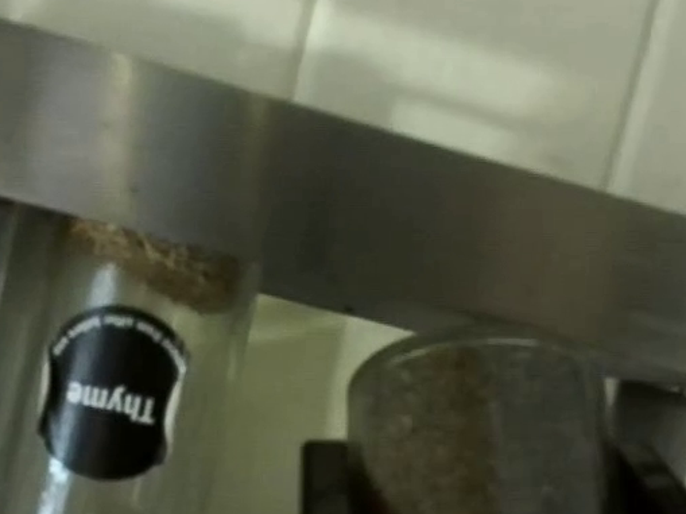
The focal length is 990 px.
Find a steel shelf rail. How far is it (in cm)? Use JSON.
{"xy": [411, 235], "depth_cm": 15.3}
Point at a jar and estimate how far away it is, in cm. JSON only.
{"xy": [124, 333], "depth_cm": 17.9}
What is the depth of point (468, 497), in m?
0.137
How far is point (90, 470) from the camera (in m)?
0.180
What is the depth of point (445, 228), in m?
0.153
